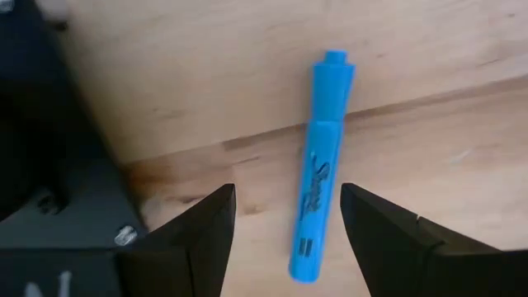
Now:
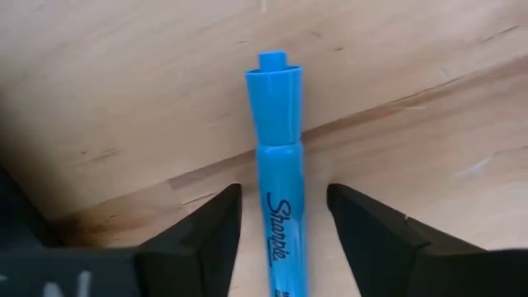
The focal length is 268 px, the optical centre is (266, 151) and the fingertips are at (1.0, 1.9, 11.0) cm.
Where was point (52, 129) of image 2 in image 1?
[133, 87]
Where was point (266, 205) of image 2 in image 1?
[309, 166]
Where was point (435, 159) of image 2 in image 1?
[431, 147]
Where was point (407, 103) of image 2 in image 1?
[417, 103]
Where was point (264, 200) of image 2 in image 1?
[309, 163]
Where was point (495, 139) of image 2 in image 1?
[476, 137]
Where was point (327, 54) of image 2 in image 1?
[371, 58]
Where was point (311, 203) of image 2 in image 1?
[340, 171]
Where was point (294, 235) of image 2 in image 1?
[327, 190]
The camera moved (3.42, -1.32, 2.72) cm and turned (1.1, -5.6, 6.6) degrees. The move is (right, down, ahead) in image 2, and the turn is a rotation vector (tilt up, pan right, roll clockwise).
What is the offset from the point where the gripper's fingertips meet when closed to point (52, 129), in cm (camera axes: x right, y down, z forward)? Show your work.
Same point in image 1: (133, 87)
Lens distortion: small
Without the rotation = (133, 87) rotated by (-1.1, 5.6, -6.6) degrees = (159, 109)
Shift in x = 159 - 52 = 107 px
Pixels from centre = 159 - 266 = -107 px
Depth = (focal length · move right - pixels from centre · move ahead) / shift = (268 · 3.42 - (-107) · 2.72) / 107 = (916.56 - (-291.04)) / 107 = 1207.6 / 107 = 11.3 cm
Right of the camera = (x - centre x) · depth / focal length = (52 - 266) · 11.3 / 268 = -9.0 cm
Down from the camera = (y - centre y) · depth / focal length = (129 - 151) · 11.3 / 268 = -0.9 cm
Offset = (right, down, depth) - fingertips = (-9.0, -0.9, 11.3) - (1.0, 1.9, 11.0) = (-10.0, -2.8, 0.3) cm
Between the fingers? no
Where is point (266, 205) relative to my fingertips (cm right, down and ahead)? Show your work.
Same point in image 1: (309, 166)
Lens distortion: small
Without the rotation = (309, 166) rotated by (-1.1, 5.6, -6.6) degrees = (338, 165)
Shift in x = 338 - 266 = 72 px
Pixels from centre = 338 - 266 = 72 px
Depth = (focal length · move right - pixels from centre · move ahead) / shift = (268 · 3.42 - 72 · 2.72) / 72 = (916.56 - 195.84) / 72 = 720.72 / 72 = 10.0 cm
Right of the camera = (x - centre x) · depth / focal length = (266 - 266) · 10.0 / 268 = 0.0 cm
Down from the camera = (y - centre y) · depth / focal length = (205 - 151) · 10.0 / 268 = 2.0 cm
Offset = (right, down, depth) - fingertips = (0.0, 2.0, 10.0) - (1.0, 1.9, 11.0) = (-1.0, 0.1, -1.0) cm
Between the fingers? yes
